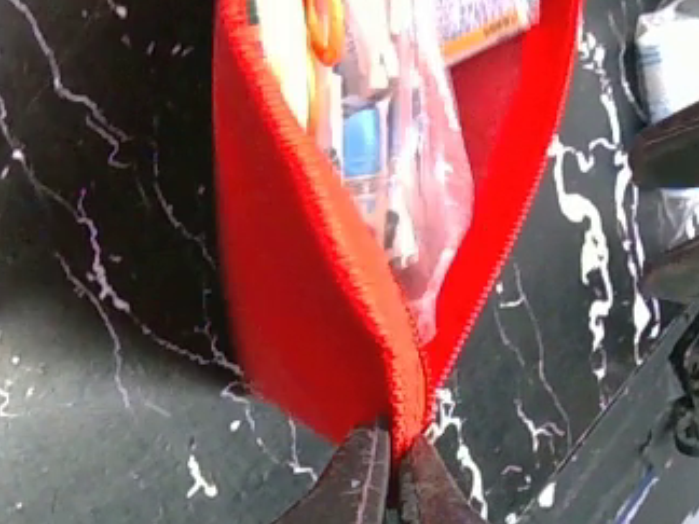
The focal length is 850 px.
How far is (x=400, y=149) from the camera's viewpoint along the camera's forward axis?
0.588 ft

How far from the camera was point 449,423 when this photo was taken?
13.06 inches

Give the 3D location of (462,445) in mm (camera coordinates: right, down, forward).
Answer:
(46, 75, 338)

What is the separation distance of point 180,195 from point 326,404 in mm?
112

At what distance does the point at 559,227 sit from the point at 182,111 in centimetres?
19.3

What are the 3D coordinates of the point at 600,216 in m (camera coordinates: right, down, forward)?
(0.119, -0.021, 0.397)

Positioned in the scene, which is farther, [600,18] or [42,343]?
[600,18]

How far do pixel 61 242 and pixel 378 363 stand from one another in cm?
12.0

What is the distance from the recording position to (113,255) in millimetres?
232

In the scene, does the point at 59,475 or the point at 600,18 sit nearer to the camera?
the point at 59,475

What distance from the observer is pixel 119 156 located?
0.232 metres

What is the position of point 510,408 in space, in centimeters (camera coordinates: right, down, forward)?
(7.0, 6.3, 36.0)

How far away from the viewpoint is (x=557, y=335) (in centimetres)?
38.0

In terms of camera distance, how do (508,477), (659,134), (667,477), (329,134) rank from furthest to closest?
(667,477) → (508,477) → (659,134) → (329,134)

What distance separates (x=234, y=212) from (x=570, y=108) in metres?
0.258

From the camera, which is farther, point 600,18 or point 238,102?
point 600,18

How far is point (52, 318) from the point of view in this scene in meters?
0.221

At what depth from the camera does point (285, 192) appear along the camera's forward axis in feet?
0.443

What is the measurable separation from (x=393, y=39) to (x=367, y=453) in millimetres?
98

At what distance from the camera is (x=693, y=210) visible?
0.463 m

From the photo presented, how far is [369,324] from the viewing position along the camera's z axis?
132mm

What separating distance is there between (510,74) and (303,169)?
0.080 m

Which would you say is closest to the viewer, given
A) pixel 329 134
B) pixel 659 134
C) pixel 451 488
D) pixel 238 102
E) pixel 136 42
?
pixel 451 488
